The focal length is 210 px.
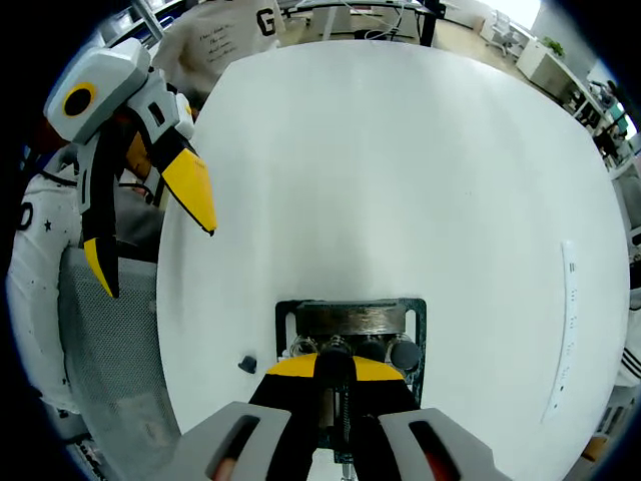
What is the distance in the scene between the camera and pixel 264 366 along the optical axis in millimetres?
186

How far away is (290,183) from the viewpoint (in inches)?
8.50

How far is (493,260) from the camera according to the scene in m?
0.180

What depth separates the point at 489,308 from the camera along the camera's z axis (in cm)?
17.3

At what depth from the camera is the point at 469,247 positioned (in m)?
0.186

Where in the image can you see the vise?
(351, 317)

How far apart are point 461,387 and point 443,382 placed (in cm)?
2.7

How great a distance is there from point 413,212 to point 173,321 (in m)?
0.305

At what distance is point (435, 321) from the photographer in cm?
17.8

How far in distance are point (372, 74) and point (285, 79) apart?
0.456 feet

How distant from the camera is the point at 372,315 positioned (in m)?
0.144

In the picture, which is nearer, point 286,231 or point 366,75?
point 286,231

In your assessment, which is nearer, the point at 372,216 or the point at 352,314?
the point at 352,314

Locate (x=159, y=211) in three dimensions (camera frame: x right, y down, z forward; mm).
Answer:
(-346, -85, 323)

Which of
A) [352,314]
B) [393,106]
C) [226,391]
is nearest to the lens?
[352,314]

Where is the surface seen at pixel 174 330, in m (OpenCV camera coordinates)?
(-0.194, 0.095, 0.201)

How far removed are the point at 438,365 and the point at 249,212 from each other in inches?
9.89

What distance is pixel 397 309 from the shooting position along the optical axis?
0.473ft

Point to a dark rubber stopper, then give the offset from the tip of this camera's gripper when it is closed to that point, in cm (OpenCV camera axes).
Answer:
(336, 357), offset (-0.1, -0.1, -1.0)
